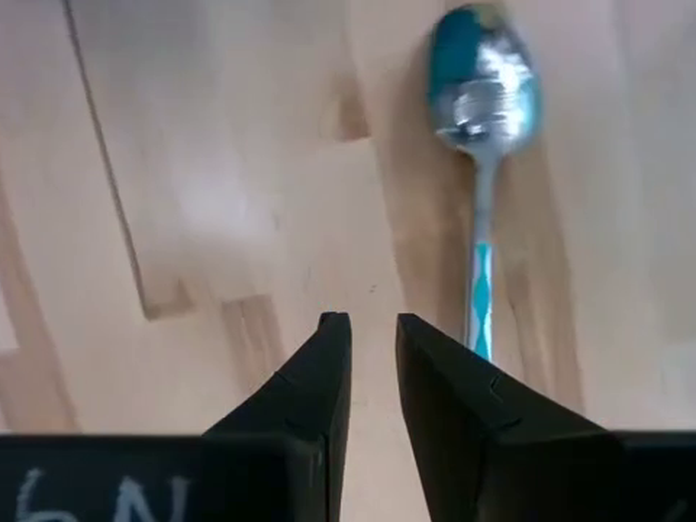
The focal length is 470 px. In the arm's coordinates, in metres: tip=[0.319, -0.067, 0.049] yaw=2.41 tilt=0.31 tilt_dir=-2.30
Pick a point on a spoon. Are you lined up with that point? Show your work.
Spoon: at (483, 93)
Where the gripper would land: (368, 306)
Error right in the image ~ 0.035 m
Error up in the image ~ 0.069 m
Image right, in the arm's axes = (cos(yaw), sin(yaw)) = (cos(2.41), sin(2.41)) = (-0.744, 0.668)
Image up, in the arm's axes = (-sin(yaw), cos(yaw)) = (-0.668, -0.744)
Move = error right * image right + error up * image up = 0.035 * (-0.744, 0.668) + 0.069 * (-0.668, -0.744) = (-0.072, -0.028) m
Goal = tip + move = (0.319, -0.067) + (-0.072, -0.028) = (0.247, -0.095) m
Length of the move = sqrt((-0.072)**2 + (-0.028)**2) = 0.077 m
Lined up (within 0.02 m)? 0.077 >= 0.02, so no
